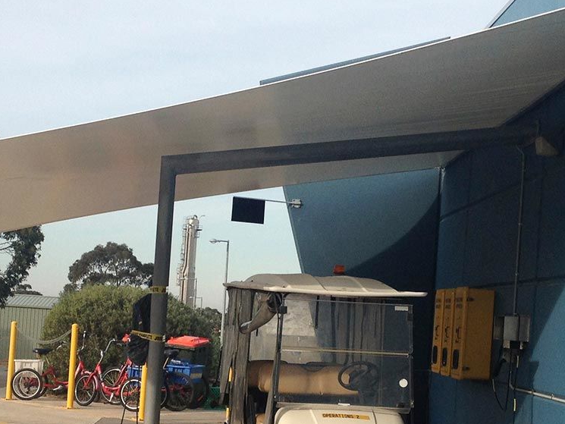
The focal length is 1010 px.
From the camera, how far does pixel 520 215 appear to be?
1078 cm

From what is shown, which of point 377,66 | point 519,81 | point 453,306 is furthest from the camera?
point 453,306

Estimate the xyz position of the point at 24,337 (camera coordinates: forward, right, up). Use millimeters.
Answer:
(50897, -13186, -6403)

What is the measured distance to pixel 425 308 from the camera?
52.3 feet

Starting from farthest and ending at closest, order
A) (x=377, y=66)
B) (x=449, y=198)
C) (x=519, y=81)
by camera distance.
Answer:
(x=449, y=198), (x=519, y=81), (x=377, y=66)

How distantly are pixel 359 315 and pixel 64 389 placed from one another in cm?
1339

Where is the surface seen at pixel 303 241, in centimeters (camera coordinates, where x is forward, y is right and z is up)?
(1906, 40, -57)

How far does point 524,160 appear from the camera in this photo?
1078cm

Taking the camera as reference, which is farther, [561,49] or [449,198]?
[449,198]

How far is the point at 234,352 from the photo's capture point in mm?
9896

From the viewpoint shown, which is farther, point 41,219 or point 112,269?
point 112,269

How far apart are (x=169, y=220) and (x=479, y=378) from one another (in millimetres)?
3871

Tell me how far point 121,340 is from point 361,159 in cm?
1120

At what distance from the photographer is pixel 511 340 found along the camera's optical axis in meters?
10.4

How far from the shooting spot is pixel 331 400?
9221 millimetres

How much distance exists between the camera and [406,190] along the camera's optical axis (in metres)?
16.3

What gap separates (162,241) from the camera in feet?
35.2

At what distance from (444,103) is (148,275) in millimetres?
45828

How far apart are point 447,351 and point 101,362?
32.5ft

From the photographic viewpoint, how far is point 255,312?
950cm

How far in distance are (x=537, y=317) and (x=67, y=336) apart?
14174mm

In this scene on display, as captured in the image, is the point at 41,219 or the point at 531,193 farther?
the point at 41,219

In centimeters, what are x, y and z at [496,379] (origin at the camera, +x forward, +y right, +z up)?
(1122, 239, -188)
